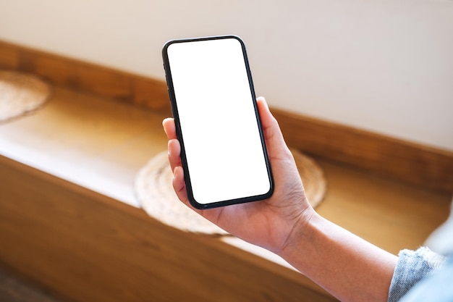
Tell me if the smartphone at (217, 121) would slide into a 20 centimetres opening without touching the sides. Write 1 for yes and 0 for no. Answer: 1
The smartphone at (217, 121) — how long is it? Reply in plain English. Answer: Taking its longest dimension, the smartphone at (217, 121) measures about 14.2 centimetres.
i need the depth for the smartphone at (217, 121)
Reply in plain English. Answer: In camera coordinates, the smartphone at (217, 121) has a depth of 65.6 centimetres.
